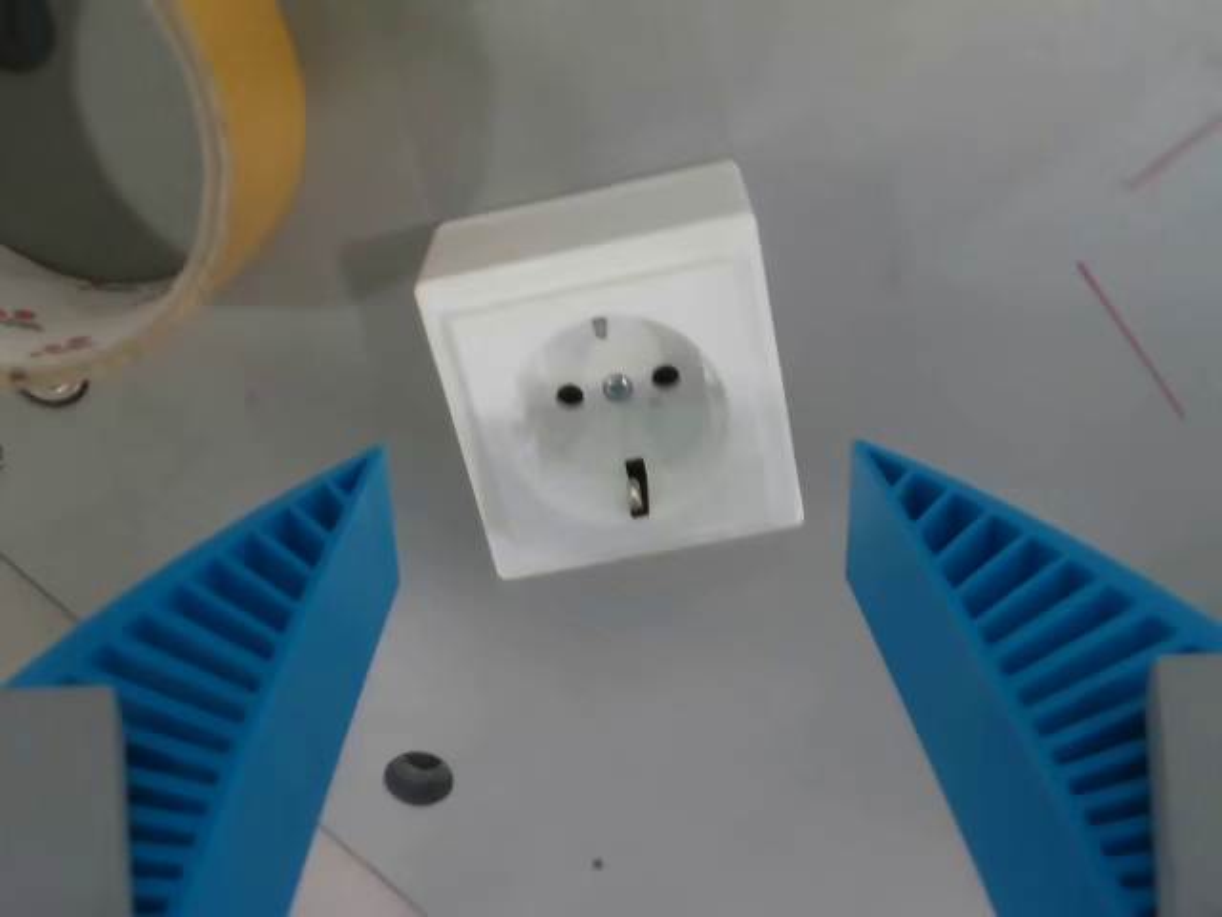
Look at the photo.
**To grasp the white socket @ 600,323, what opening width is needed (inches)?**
2.3

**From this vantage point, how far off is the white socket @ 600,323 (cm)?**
20.5

